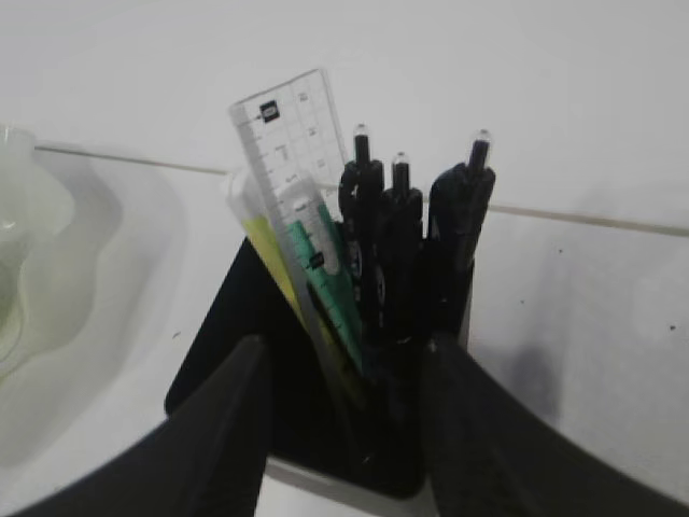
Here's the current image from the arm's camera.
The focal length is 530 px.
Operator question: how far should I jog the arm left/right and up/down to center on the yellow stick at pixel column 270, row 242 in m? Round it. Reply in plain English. Move 0.02 metres left and 0.00 metres up.
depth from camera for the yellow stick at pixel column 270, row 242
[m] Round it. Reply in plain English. The camera is 0.16 metres from the yellow stick at pixel column 270, row 242.
